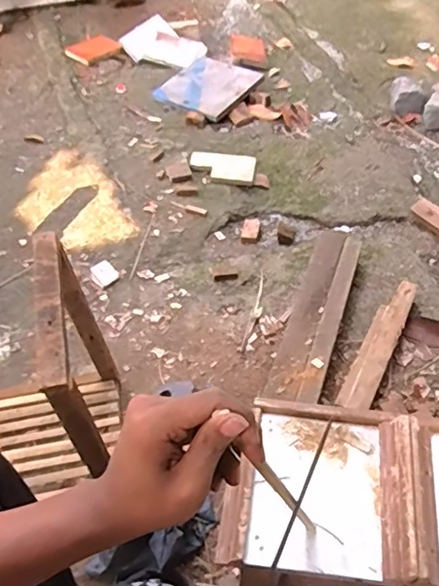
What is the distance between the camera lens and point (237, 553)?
0.52m

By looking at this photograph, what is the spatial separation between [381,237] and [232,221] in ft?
1.20

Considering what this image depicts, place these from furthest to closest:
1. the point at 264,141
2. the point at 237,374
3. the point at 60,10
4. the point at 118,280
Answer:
1. the point at 60,10
2. the point at 264,141
3. the point at 118,280
4. the point at 237,374

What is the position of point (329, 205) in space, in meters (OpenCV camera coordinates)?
(0.279, -0.214, 1.400)

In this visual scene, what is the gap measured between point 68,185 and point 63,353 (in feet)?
3.14

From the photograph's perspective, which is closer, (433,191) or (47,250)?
(47,250)

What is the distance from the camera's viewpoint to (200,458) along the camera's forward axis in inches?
12.91

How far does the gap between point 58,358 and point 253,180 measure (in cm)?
97.7

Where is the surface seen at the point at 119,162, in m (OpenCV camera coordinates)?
(-0.268, -0.344, 1.559)

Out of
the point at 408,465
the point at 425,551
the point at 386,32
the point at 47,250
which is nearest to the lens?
the point at 425,551

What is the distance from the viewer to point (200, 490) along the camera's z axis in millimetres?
334

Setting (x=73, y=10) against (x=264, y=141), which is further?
(x=73, y=10)

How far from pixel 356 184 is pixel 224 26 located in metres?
1.05

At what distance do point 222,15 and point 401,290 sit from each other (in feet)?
5.20

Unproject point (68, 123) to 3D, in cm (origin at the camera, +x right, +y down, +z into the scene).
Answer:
(-43.8, -48.6, 171.1)

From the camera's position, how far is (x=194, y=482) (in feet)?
1.07

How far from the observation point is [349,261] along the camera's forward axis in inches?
45.60

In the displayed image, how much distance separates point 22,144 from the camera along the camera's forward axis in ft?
5.47

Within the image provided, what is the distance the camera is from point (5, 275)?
4.138 feet

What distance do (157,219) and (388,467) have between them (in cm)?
95.2

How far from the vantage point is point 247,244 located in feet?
4.42

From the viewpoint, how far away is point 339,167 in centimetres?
151.6

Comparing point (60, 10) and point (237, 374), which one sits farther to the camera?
point (60, 10)
